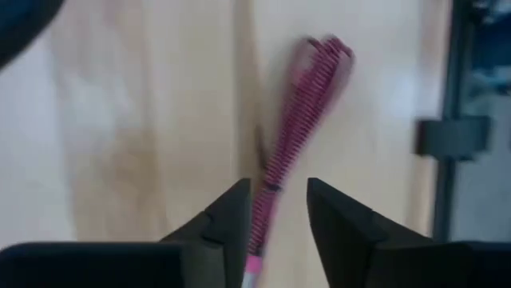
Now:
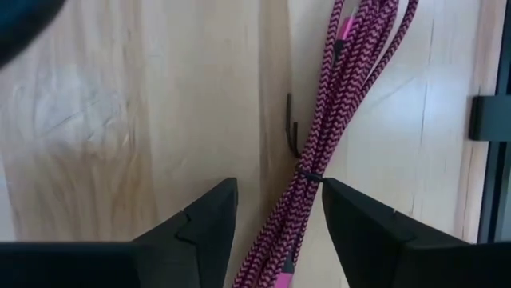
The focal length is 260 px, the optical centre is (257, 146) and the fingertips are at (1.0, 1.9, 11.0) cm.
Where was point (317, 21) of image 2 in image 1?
[278, 72]
